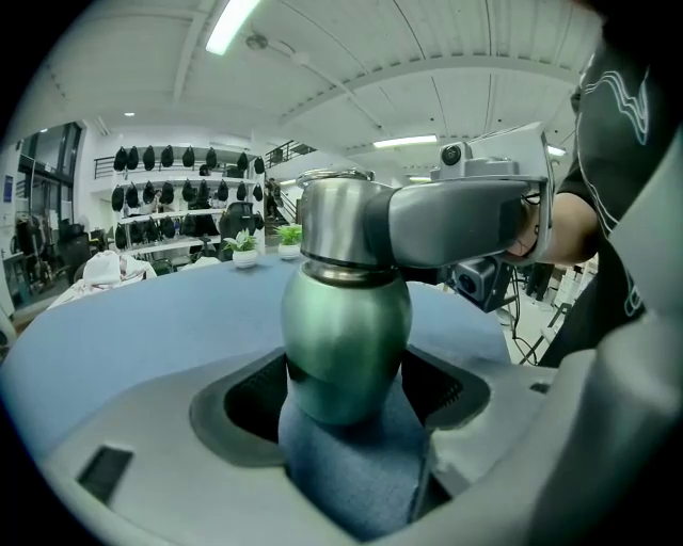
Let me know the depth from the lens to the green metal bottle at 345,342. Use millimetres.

71 millimetres

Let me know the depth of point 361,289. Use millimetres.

73 millimetres

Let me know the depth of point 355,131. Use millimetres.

2799 millimetres

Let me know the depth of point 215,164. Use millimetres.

1447 millimetres

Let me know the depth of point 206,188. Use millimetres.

1460 millimetres

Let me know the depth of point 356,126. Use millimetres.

2576 millimetres

